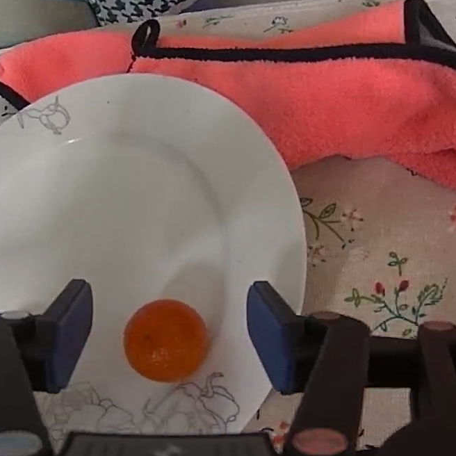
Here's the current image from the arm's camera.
To end up at the white plate located at (144, 188), should the coral towel located at (380, 80) be nudged left or right?
left

The coral towel located at (380, 80) doesn't move. Which way, right or left, does the orange located at (164, 335) need to travel in the image to reach it?
right

is the orange located at (164, 335) less than 2 inches across
(Y/N)
Y

To place the white plate located at (144, 188) at the orange located at (164, 335), would a person move it down or up in the picture?
down

Hey, in this wrist-cam shot, is the white plate located at (144, 188) down or up from the coral towel located at (380, 80)?
down

